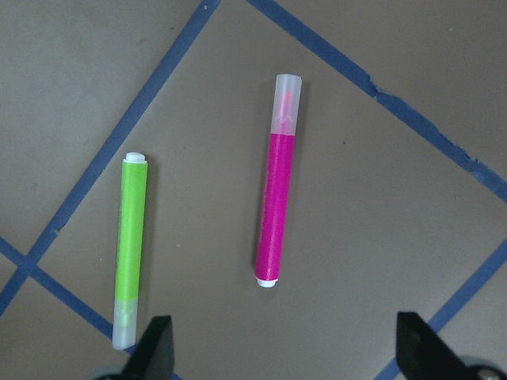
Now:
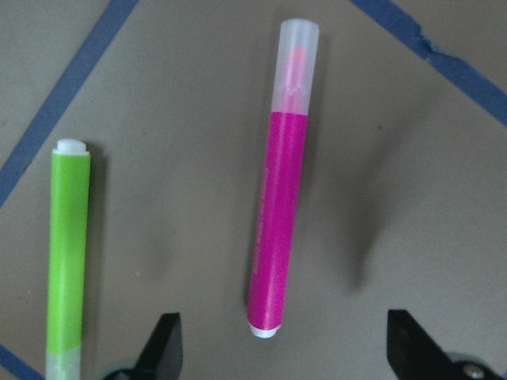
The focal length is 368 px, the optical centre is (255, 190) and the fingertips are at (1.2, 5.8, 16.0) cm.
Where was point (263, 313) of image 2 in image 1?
[266, 270]
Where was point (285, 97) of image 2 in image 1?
[279, 124]
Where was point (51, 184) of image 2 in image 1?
[122, 183]
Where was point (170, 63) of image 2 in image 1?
[202, 100]
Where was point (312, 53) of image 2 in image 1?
[297, 95]
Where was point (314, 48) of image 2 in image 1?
[299, 92]
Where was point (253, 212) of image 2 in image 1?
[258, 202]
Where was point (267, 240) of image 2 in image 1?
[268, 221]
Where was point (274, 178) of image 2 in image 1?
[272, 178]
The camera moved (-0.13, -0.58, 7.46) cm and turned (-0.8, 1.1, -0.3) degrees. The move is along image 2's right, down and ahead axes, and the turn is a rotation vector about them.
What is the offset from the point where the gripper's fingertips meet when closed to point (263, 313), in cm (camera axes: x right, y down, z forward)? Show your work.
Match in image 1: (266, 270)
Lens distortion: small
Corrected for the turn = (266, 270) rotated by (0.8, -1.1, 0.3) degrees = (259, 265)
Parallax in y = 265 - 313 = -48 px
Pixels from centre = 265 - 190 = 75 px
Depth = (focal length * move down - pixels from centre * move ahead) / parallax = (368 * (-0.58) - 75 * 7.46) / (-48) = (-213.44 - 559.5) / (-48) = -772.94 / (-48) = 16.1 cm
Right of the camera = (x - centre x) * depth / focal length = (263 - 255) * 16.1 / 368 = 0.4 cm
Down from the camera = (y - centre y) * depth / focal length = (313 - 190) * 16.1 / 368 = 5.4 cm
From the fingertips = (right, down, depth) - fingertips = (0.4, 5.4, 16.1) - (1.2, 5.8, 16.0) = (-0.8, -0.4, 0.1) cm
Between the fingers? yes
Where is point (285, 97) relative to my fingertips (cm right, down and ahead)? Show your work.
Match in image 1: (279, 124)
Lens distortion: small
Corrected for the turn = (279, 124) rotated by (0.8, -1.1, 0.3) degrees = (272, 119)
Parallax in y = 119 - 97 = 22 px
Pixels from centre = 119 - 190 = -71 px
Depth = (focal length * move down - pixels from centre * move ahead) / parallax = (368 * (-0.58) - (-71) * 7.46) / 22 = (-213.44 - (-529.66)) / 22 = 316.22 / 22 = 14.4 cm
Right of the camera = (x - centre x) * depth / focal length = (285 - 255) * 14.4 / 368 = 1.2 cm
Down from the camera = (y - centre y) * depth / focal length = (97 - 190) * 14.4 / 368 = -3.6 cm
From the fingertips = (right, down, depth) - fingertips = (1.2, -3.6, 14.4) - (1.2, 5.8, 16.0) = (0.0, -9.4, -1.6) cm
Between the fingers? no
